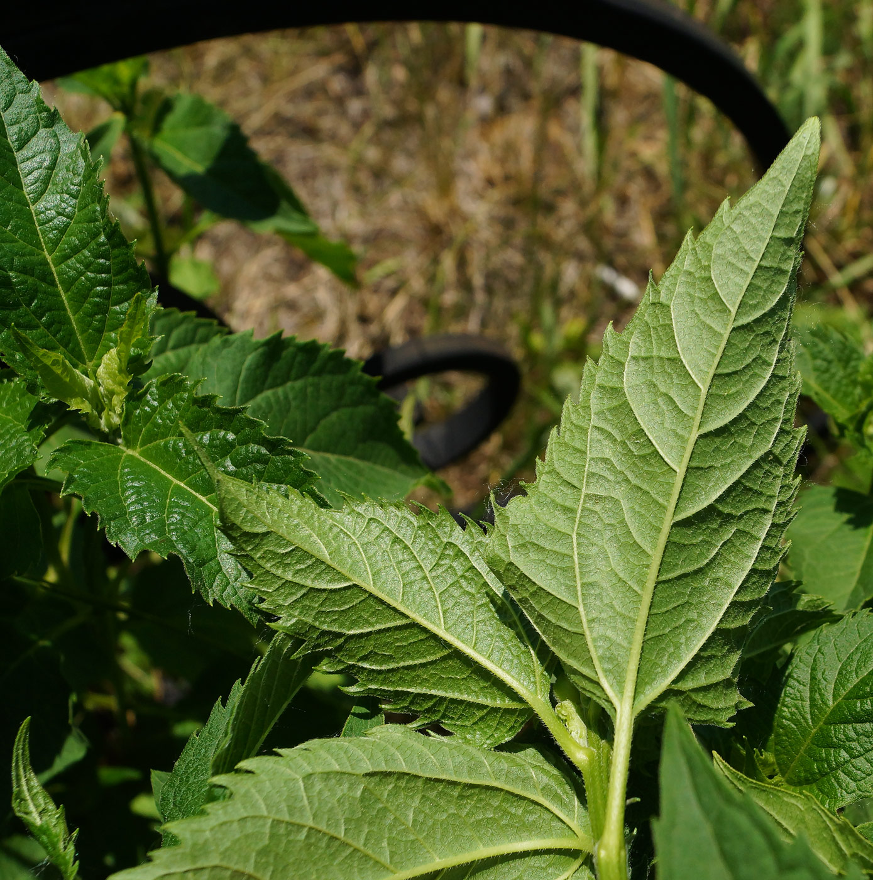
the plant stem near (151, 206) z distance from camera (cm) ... 35.5
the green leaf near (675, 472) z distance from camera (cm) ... 20.7
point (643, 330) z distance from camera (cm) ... 21.0
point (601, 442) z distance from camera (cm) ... 20.9
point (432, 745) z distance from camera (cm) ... 20.8
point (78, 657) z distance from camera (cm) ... 28.7
